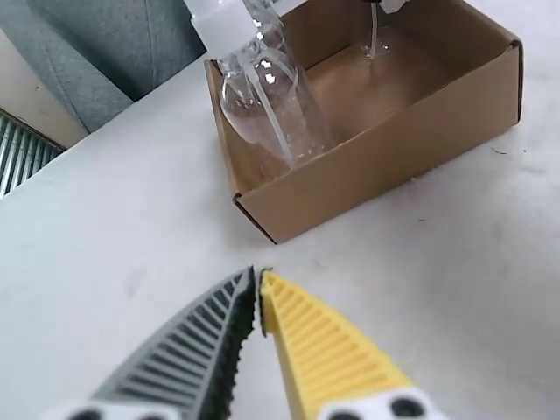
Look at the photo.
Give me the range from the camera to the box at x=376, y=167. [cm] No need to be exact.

22 centimetres

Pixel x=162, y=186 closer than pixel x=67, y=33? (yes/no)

Yes

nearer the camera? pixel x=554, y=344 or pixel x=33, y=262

Pixel x=554, y=344

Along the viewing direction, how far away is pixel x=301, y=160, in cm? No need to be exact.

23 centimetres

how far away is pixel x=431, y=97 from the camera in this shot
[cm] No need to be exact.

20 centimetres

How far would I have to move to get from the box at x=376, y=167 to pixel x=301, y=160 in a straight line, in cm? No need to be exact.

4 centimetres

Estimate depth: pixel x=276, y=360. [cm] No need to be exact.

20 centimetres

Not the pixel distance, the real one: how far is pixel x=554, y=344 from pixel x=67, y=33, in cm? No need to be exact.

51 centimetres

